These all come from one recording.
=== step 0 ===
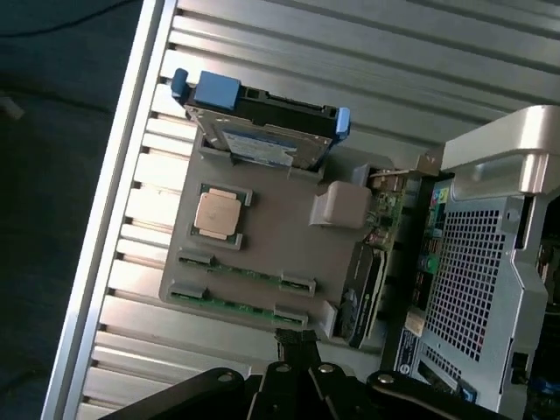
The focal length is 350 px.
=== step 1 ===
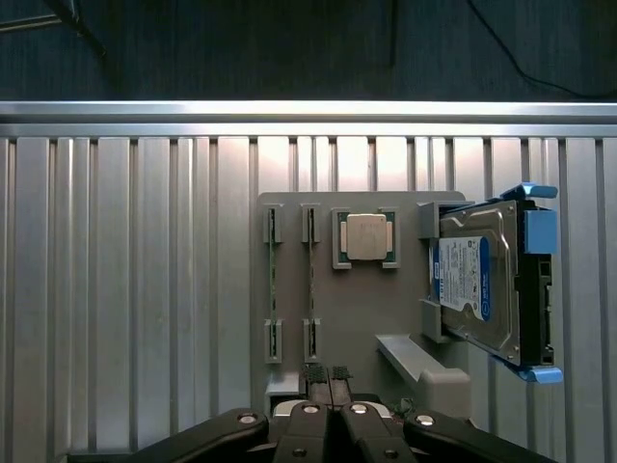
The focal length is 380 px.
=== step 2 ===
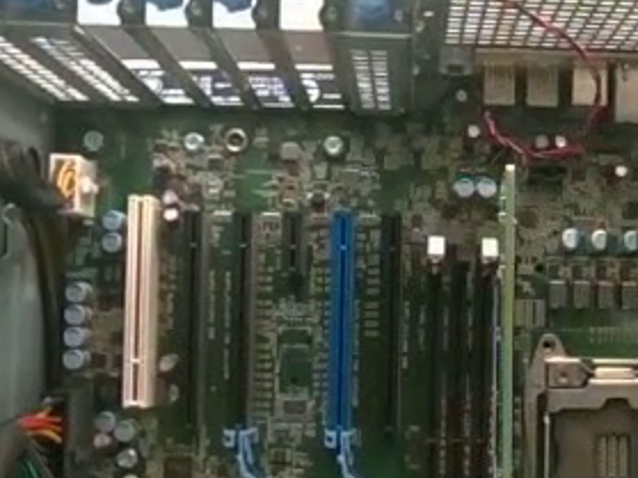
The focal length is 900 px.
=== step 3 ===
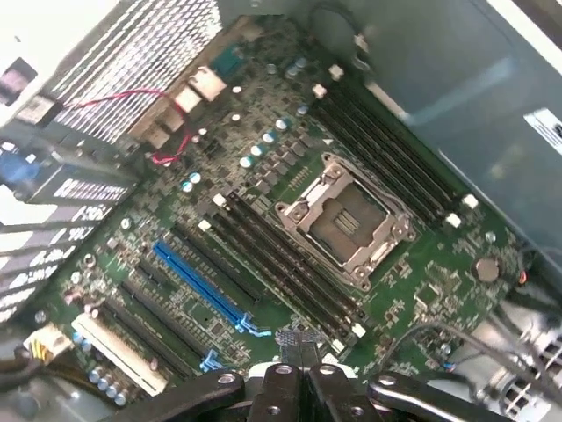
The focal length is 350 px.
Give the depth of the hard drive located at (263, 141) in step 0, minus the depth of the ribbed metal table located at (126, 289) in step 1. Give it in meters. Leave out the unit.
-0.104
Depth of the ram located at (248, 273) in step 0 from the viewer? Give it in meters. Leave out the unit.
0.363
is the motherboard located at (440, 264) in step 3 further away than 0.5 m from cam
Nope.
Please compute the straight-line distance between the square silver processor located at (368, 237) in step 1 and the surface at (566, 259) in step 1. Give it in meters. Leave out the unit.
0.214
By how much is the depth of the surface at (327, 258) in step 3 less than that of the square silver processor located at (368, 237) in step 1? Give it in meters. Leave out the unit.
0.078
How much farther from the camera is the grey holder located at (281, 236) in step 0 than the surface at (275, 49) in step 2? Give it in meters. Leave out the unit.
0.068
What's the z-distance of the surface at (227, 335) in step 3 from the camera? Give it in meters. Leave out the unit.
0.282
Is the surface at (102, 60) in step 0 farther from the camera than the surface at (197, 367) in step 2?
Yep.
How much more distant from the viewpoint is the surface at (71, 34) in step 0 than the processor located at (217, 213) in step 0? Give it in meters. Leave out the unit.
0.891
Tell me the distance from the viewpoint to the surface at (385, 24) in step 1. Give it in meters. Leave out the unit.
1.281
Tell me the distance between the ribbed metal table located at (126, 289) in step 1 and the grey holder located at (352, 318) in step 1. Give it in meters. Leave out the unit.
0.223
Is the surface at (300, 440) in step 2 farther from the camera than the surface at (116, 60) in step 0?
Nope.
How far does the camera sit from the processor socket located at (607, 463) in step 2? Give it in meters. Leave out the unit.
0.361
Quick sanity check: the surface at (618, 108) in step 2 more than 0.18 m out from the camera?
Yep.
